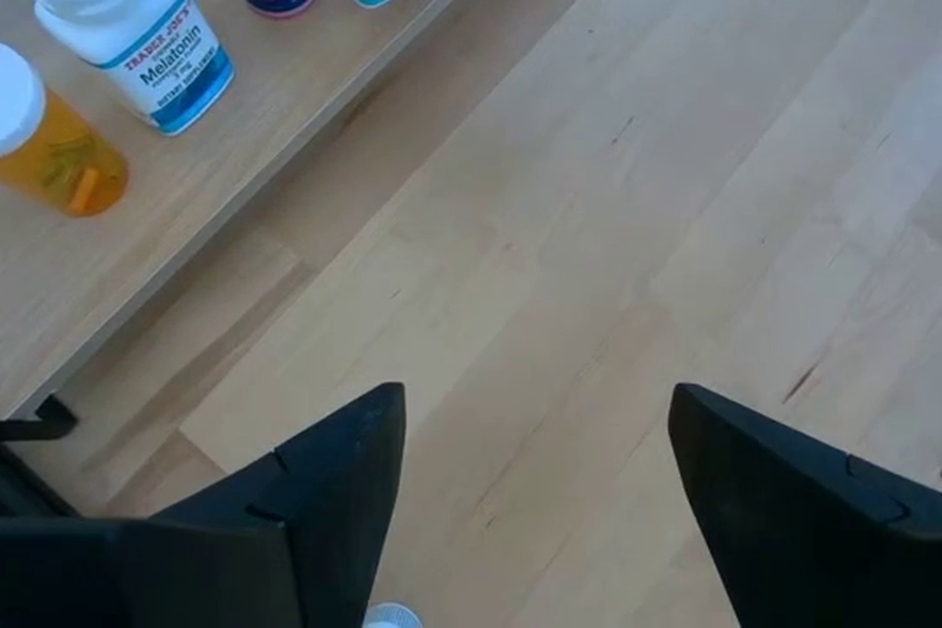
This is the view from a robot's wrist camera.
Side of the white cap seen at column 9, row 129 with respect to the end effector: left or right?
Answer: left
The white cap seen at column 9, row 129: does the gripper go up or down in its camera picture to point straight at it?
Answer: up
What's the remaining forward stroke to the white cap seen at column 9, row 129 in centimeters? A rough figure will do. Digits only.
Answer: 10
Which way is the blue label seen at column 149, row 63 from the gripper, left or right?
Answer: left
How much do I need to move up or down, in my own frame, to center the gripper on the blue label seen at column 149, row 63 in centimeters? A rough figure will do. Digits only. Use signs: + is down.
Answer: -7
Depth of the blue label seen at column 149, row 63 from the viewer in centimeters? A rough figure will do. Digits only.
Answer: 22
